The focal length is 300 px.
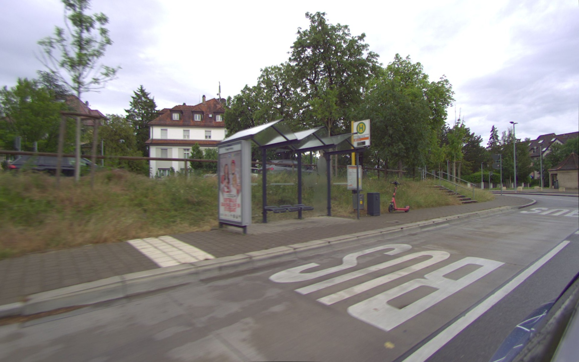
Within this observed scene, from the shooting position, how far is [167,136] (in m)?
49.7

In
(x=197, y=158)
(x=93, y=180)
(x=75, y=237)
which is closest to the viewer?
(x=75, y=237)

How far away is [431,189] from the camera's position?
1684 centimetres

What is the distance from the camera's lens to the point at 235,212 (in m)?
7.54

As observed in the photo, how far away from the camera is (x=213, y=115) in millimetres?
52413

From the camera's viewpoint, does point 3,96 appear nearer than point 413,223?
No

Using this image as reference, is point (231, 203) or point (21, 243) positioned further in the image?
point (231, 203)

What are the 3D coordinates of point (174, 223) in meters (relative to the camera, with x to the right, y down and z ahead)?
(-2.96, 1.17, 7.98)

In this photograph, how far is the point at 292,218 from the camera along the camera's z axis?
10.1m

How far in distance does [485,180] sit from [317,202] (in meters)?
62.1

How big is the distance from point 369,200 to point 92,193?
354 inches

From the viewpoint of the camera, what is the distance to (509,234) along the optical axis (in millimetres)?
8173

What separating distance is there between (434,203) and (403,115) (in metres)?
5.41

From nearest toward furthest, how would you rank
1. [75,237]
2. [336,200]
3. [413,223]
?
[75,237] < [413,223] < [336,200]

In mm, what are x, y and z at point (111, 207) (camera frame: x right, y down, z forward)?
(-4429, 718, 7601)

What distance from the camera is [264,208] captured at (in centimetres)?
922

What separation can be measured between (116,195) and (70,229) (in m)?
2.14

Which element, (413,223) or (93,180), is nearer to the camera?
(93,180)

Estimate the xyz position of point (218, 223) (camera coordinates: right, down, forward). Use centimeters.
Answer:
(-191, 127, 850)

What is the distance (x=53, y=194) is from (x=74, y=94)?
270 cm

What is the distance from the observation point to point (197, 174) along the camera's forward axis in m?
10.9

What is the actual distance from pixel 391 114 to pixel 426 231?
301 inches

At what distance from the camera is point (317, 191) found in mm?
12757
